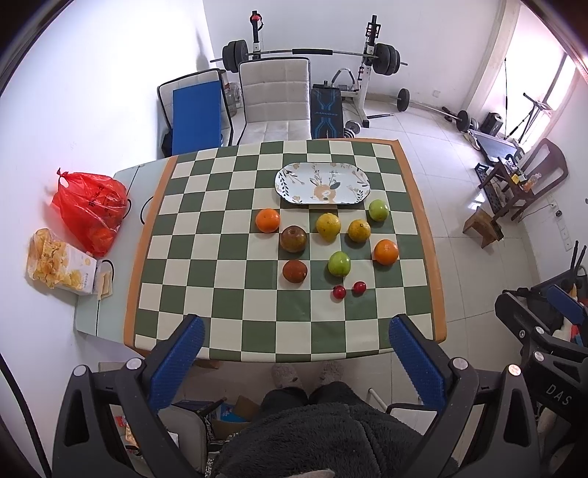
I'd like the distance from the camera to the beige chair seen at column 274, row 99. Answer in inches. 43.1 inches
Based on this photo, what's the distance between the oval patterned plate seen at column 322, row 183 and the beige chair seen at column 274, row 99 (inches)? 33.2 inches
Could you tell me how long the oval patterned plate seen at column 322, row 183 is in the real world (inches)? 10.9 inches
